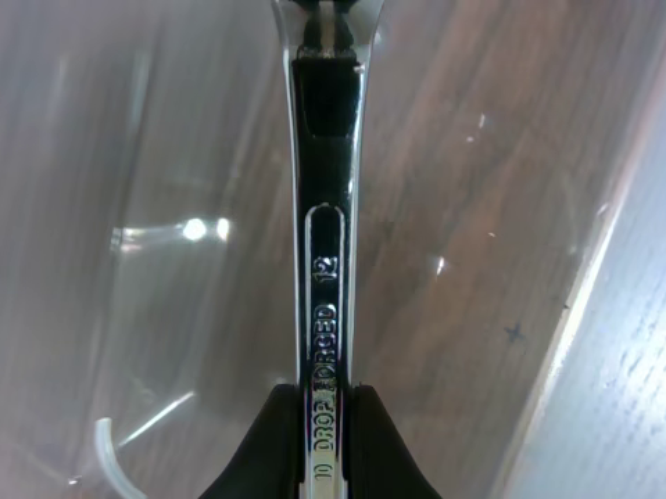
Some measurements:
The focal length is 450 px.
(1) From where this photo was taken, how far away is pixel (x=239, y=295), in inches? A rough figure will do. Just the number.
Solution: 7
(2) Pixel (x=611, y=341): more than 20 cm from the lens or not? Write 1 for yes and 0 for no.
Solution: 0
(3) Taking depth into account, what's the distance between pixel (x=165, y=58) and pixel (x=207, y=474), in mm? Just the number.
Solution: 164
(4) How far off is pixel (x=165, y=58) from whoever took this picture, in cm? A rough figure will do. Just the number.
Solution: 17
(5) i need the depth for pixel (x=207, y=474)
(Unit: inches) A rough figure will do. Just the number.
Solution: 7
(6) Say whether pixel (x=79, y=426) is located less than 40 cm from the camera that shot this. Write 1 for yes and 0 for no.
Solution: 1
